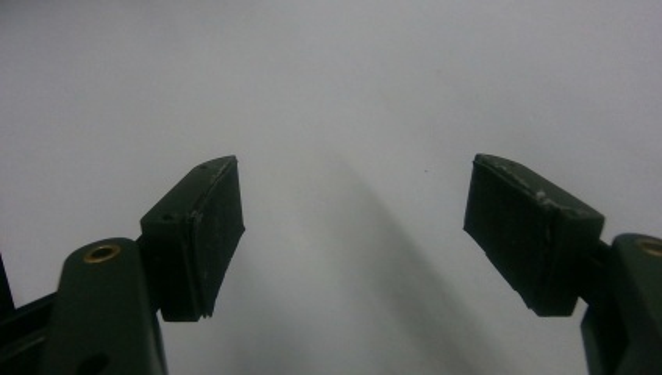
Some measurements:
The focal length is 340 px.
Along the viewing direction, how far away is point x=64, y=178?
Roughly 181 mm.
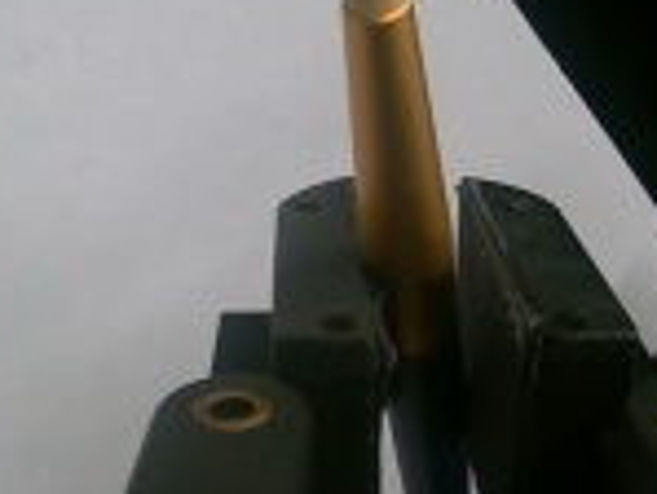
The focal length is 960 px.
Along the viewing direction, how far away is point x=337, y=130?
Roughly 339 mm.
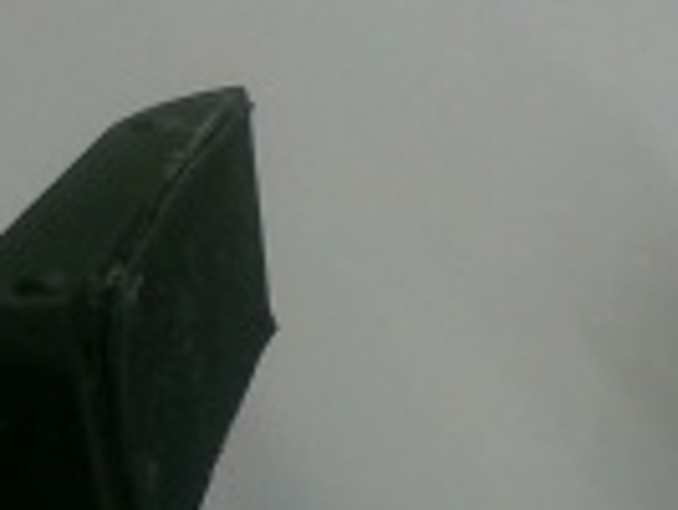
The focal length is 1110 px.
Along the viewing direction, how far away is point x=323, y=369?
Roughly 170 mm.
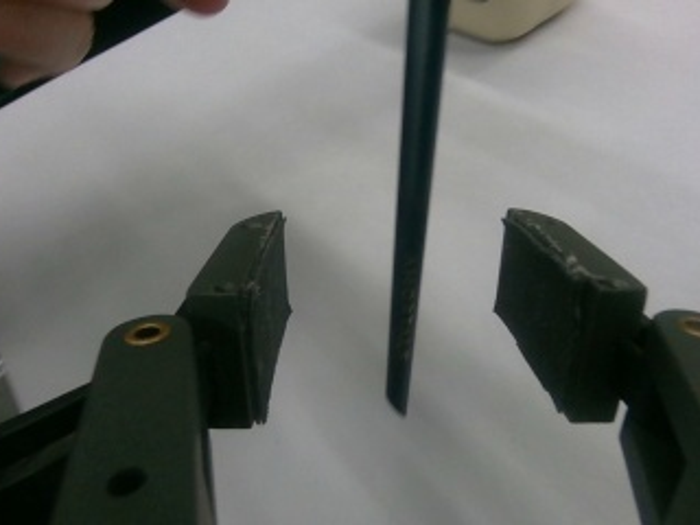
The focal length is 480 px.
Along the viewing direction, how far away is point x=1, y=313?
Roughly 232 mm.
